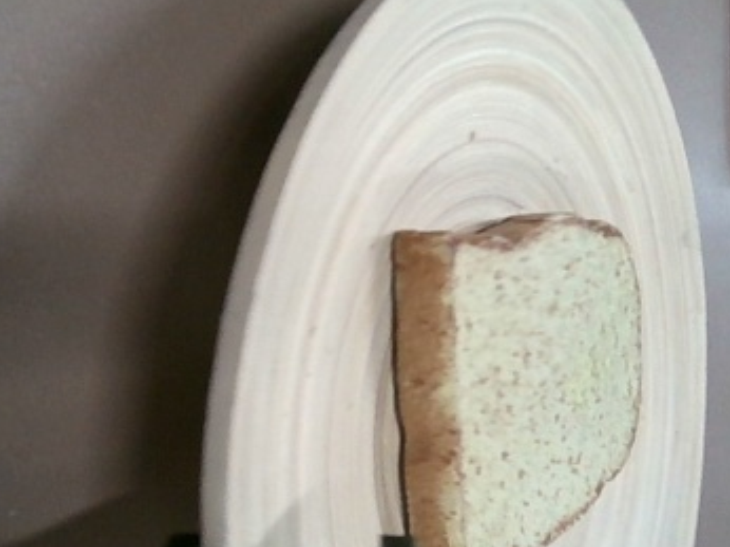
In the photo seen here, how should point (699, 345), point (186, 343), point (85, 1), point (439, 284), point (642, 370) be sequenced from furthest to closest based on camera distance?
point (699, 345) > point (642, 370) > point (439, 284) > point (186, 343) > point (85, 1)

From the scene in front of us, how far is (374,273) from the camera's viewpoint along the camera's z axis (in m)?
0.221

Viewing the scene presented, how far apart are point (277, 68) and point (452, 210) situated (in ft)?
0.232

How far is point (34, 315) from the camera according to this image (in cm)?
16.6

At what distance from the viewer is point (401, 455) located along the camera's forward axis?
23.4cm

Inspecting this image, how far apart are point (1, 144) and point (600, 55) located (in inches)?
8.50

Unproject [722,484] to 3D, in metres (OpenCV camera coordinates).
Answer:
(0.250, 0.148, 0.571)

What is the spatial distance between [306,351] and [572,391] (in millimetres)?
137

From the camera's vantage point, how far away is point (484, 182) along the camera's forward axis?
269 millimetres

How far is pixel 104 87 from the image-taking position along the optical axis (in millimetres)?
180

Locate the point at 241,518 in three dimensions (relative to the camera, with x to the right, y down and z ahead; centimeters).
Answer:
(-2.5, 4.9, 16.0)

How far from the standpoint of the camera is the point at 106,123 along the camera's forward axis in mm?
180

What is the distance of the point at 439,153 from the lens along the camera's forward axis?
9.53 inches

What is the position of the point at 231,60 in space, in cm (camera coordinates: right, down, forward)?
(-3.4, -5.4, 20.9)

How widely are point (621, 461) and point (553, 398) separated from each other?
68 mm

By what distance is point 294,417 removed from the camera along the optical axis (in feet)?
0.596

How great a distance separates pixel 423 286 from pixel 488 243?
0.099 ft

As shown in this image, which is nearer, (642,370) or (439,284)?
(439,284)

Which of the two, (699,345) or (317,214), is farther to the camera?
(699,345)

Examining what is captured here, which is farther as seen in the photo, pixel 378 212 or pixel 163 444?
pixel 378 212

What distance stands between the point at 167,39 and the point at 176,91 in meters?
0.012

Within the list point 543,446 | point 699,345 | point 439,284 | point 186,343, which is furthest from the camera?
point 699,345

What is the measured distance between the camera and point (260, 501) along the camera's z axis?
16.7 cm
